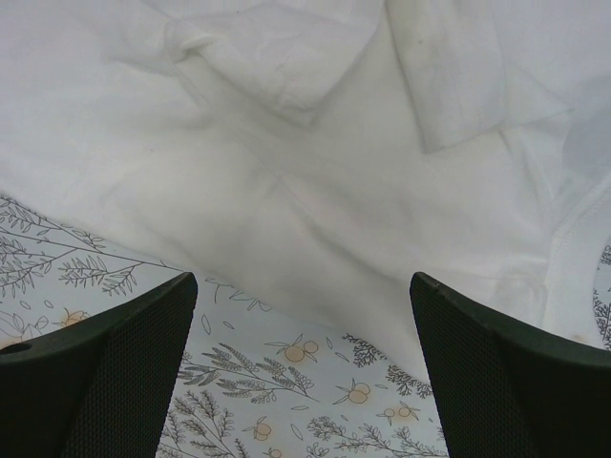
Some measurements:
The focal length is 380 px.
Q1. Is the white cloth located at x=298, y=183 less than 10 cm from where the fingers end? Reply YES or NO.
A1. YES.

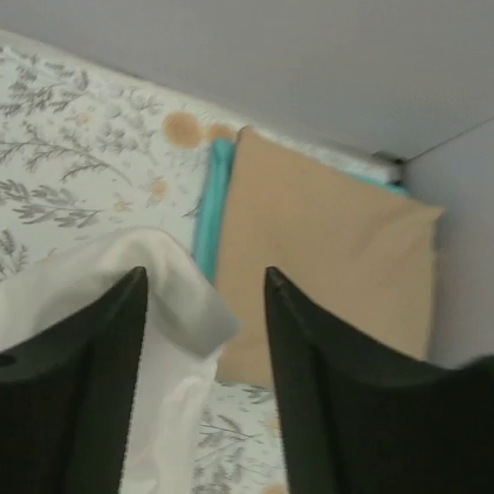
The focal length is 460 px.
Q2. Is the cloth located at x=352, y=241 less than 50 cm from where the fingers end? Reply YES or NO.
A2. YES.

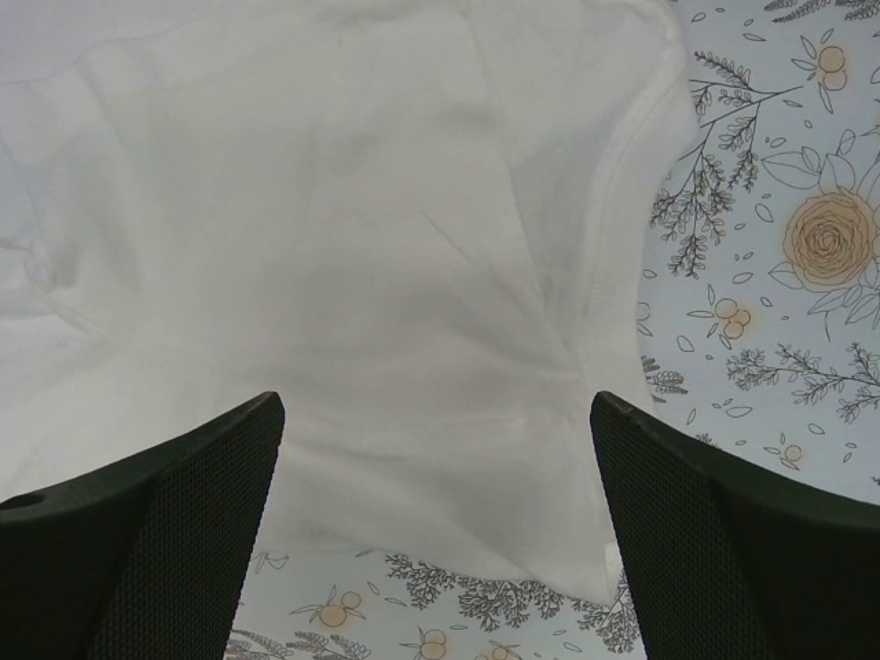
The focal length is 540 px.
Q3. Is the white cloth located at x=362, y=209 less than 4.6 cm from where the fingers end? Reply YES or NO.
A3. NO.

